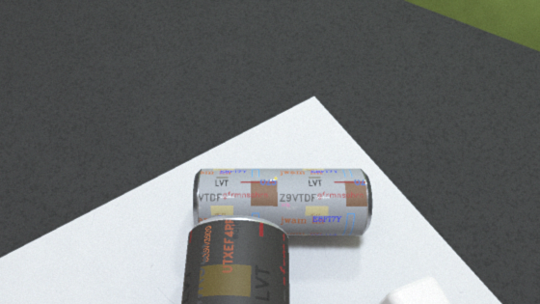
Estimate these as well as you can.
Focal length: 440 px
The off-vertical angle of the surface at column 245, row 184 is 88°.
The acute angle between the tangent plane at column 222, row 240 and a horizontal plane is 14°.
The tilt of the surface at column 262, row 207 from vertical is 53°.
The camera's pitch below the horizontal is 57°.
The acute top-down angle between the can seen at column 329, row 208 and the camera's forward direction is 86°.
